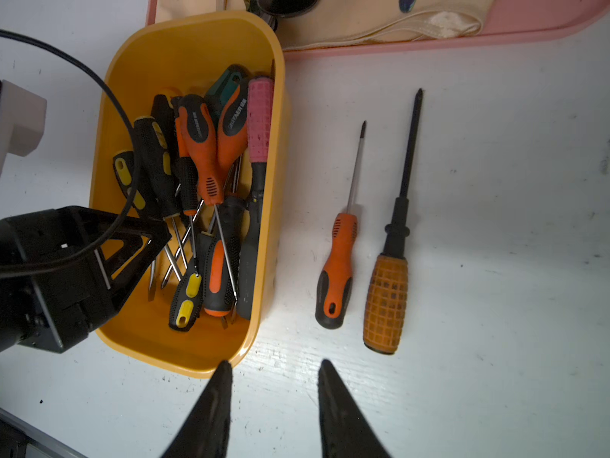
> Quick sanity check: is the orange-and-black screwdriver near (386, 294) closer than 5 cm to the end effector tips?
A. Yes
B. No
B. No
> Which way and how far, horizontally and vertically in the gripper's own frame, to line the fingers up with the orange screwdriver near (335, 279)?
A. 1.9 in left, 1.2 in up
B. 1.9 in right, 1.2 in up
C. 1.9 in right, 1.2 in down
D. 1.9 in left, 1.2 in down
C. 1.9 in right, 1.2 in down
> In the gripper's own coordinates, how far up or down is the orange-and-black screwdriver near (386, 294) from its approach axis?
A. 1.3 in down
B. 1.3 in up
A. 1.3 in down
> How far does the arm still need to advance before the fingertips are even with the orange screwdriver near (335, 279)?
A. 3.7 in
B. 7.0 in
A. 3.7 in
